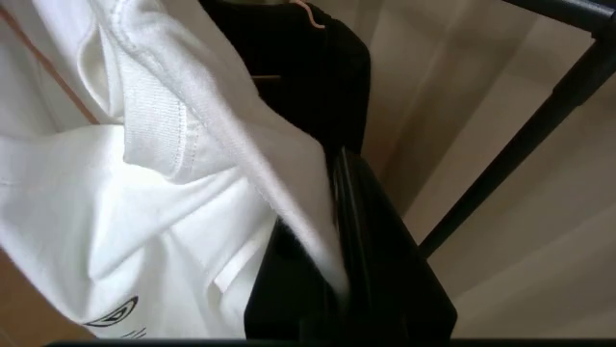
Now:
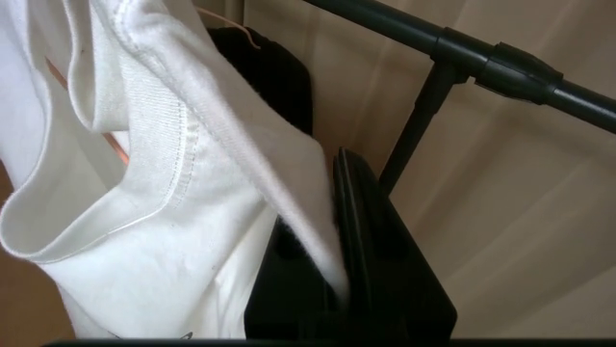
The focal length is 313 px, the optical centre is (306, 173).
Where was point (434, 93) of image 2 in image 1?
[586, 80]
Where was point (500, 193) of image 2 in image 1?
[586, 181]
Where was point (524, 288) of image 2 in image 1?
[599, 281]
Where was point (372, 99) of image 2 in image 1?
[435, 80]
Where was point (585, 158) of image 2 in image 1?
out of view
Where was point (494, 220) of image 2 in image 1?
[572, 209]
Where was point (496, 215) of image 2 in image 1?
[575, 204]
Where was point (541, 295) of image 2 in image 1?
out of view
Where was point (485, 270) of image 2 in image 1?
[552, 260]
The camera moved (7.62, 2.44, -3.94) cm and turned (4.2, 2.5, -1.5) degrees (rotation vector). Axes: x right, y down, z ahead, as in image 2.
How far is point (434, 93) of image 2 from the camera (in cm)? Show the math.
Same point in image 1: (586, 80)
Lens distortion: small
Without the rotation = (586, 80) rotated by (-4.2, -2.5, 1.5) degrees = (560, 114)
Disparity in x = 560 - 434 = 126 px
Pixels from centre = 560 - 306 = 254 px
Depth = (focal length * move right - pixels from centre * move ahead) / disparity = (313 * 7.62 - 254 * (-3.94)) / 126 = (2385.06 - (-1000.76)) / 126 = 3385.82 / 126 = 26.9 cm
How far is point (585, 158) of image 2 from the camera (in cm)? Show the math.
Same point in image 1: out of view, so can't triangulate
Depth by eye: about 41.4 cm
